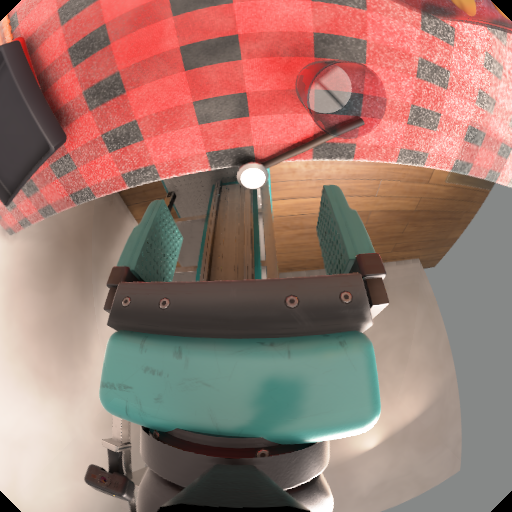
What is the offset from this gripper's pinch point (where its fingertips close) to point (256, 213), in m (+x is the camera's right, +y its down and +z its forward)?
(0.010, -0.143, 0.696)

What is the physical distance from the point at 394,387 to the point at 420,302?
877mm

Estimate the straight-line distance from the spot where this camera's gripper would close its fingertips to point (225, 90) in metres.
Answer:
0.213

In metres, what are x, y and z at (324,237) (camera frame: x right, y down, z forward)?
(0.040, -0.011, 0.116)

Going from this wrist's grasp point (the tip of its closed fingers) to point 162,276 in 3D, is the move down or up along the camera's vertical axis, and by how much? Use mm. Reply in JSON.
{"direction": "down", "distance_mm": 39}

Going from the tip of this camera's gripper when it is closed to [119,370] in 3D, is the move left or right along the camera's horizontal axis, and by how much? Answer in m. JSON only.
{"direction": "left", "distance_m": 0.038}

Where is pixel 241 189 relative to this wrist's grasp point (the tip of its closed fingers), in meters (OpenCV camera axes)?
(-0.060, -0.282, 0.808)

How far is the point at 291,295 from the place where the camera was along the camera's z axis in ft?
0.212

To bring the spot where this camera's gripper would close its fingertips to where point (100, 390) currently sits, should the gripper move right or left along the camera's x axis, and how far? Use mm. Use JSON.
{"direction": "left", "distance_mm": 46}

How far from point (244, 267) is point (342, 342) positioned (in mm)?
593

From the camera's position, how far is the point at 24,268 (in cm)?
45.6

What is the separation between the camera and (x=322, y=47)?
160 mm

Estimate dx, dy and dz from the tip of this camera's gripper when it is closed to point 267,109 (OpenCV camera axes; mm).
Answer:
(24, -175, 111)

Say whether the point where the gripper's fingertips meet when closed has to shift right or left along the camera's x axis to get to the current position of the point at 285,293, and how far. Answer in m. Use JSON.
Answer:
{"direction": "right", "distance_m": 0.017}

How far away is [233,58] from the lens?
17.7 cm

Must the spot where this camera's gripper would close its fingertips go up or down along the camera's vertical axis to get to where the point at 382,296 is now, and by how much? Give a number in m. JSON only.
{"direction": "down", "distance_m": 0.042}

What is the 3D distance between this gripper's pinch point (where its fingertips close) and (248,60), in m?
0.223

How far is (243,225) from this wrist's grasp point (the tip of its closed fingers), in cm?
67.5

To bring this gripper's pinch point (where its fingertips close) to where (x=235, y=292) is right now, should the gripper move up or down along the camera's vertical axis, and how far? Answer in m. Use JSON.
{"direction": "down", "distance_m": 0.039}

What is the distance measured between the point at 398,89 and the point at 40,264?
1.208 meters
